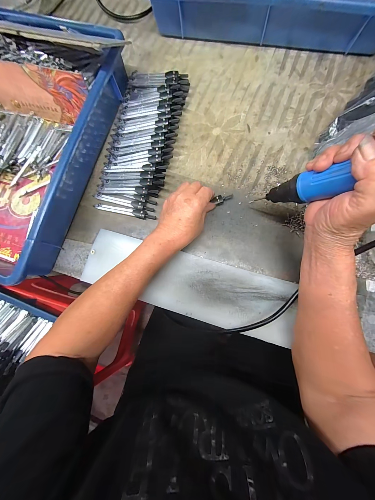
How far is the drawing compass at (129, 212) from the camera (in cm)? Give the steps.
Opposite edges: (95, 204), (156, 218)
Actual span ≈ 10.9 cm
Apparent span = sqrt((156 - 95)^2 + (218 - 204)^2) = 63 px
Focal length ≈ 200 px
Distance from the camera = focal length * actual span / apparent span = 200 * 10.9 / 63 = 34.6 cm
